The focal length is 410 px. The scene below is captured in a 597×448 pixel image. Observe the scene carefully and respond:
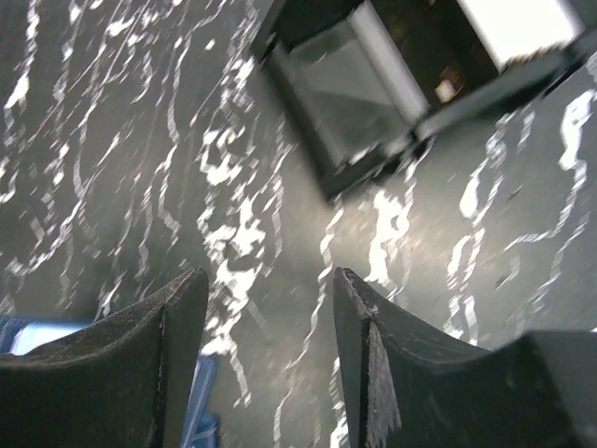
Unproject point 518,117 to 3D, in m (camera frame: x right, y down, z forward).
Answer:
(0.153, -0.075, 0.285)

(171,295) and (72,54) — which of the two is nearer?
(171,295)

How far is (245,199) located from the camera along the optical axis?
302 millimetres

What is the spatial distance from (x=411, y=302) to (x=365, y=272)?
3.8 cm

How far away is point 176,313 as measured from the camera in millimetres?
104

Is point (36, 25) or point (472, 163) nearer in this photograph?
point (472, 163)

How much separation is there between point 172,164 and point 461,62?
0.713 feet

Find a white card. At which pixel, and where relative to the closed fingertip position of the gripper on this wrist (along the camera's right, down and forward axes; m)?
[522,24], offset (0.138, -0.132, 0.082)

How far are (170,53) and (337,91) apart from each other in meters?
0.14

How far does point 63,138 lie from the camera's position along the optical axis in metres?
0.32

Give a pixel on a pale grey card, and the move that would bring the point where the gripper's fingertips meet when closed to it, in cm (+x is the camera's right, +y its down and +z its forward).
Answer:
(340,90), offset (4.1, -11.2, 13.4)

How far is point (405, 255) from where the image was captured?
286 millimetres

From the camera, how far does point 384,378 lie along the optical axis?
7.2 cm

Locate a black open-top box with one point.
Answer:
(443, 104)

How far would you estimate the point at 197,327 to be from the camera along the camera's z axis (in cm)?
12.8

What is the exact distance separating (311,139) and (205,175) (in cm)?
8.4

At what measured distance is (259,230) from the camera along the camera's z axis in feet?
0.98

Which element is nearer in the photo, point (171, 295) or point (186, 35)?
point (171, 295)

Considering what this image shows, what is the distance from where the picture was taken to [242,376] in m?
0.29

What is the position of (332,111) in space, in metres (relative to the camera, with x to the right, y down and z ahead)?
(0.024, -0.079, 0.285)
